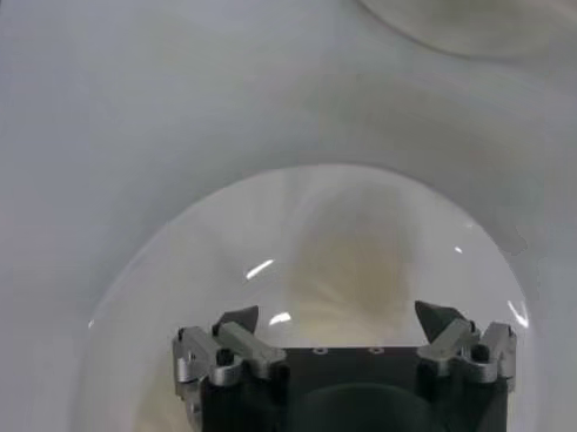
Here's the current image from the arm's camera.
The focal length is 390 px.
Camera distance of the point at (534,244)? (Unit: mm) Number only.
299
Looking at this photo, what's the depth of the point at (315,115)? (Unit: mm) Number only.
272
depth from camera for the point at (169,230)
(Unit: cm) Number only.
24.0
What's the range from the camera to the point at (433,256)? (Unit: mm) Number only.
273
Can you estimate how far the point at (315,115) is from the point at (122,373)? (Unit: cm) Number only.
20.7
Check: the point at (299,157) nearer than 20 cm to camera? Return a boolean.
false
